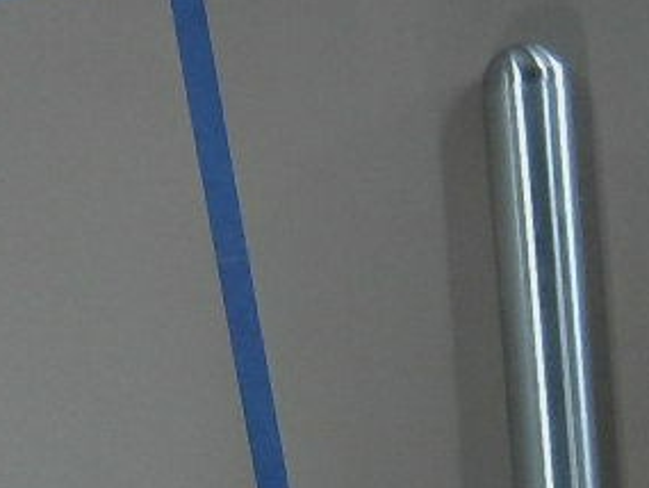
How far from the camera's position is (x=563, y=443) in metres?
0.32

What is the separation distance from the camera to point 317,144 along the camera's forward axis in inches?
12.77

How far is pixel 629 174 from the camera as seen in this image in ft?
1.10

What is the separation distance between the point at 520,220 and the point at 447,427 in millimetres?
68

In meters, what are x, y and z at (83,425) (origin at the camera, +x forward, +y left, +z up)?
(0.320, 0.075, -0.056)

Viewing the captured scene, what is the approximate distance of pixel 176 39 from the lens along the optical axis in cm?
31.8

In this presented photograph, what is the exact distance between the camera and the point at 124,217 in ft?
1.04

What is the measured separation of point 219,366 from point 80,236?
5.8 centimetres

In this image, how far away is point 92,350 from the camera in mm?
319

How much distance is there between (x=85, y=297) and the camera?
318 millimetres

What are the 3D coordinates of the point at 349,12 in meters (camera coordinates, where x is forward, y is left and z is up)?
(0.323, -0.007, 0.068)

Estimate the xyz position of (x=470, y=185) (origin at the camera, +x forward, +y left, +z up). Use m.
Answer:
(0.330, -0.043, 0.017)

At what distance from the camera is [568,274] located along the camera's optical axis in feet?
1.05

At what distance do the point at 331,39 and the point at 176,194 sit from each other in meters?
0.07

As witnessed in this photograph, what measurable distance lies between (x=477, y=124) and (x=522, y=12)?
3.5 cm

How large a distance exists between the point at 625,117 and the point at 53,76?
17.2 cm

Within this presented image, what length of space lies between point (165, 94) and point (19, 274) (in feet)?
0.23

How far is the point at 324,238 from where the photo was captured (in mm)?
326
